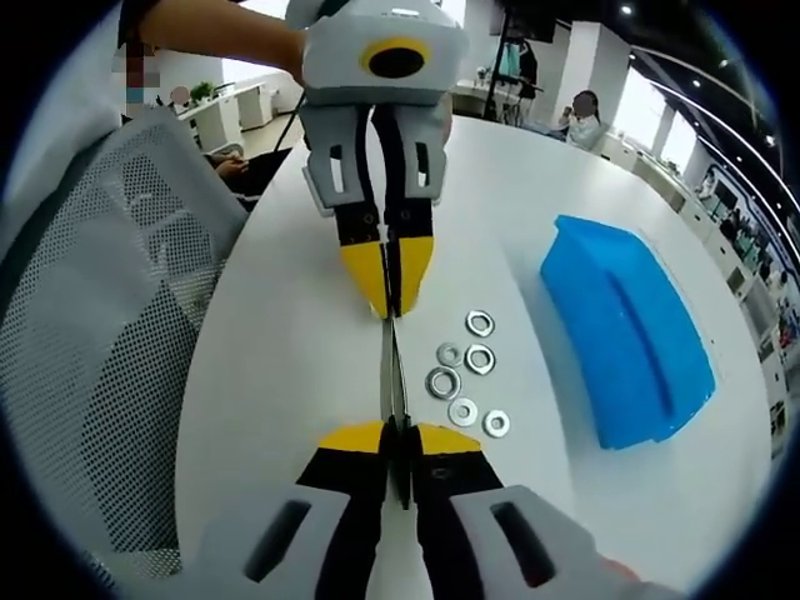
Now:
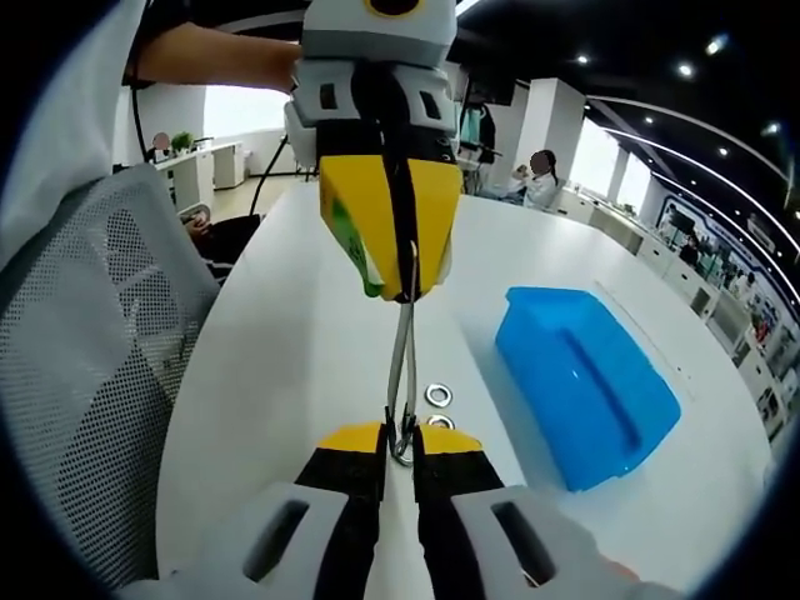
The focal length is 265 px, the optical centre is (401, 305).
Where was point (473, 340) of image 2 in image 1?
[517, 267]
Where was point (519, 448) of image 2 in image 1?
[559, 391]
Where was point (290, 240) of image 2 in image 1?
hidden
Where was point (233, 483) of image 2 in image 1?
[253, 419]
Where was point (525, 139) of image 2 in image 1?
[567, 80]
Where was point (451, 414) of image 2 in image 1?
[493, 345]
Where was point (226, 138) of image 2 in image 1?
[249, 80]
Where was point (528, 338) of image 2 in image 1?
[577, 271]
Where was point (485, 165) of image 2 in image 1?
[526, 100]
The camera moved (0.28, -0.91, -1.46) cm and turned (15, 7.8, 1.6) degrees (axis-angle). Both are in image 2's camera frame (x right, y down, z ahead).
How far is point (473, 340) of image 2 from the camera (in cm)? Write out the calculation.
Same point in image 1: (517, 267)
Lens distortion: too large to triangulate
Depth ~ 22.6 cm
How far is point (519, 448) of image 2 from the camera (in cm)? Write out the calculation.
Same point in image 1: (559, 391)
Lens distortion: too large to triangulate
Depth ~ 14.6 cm
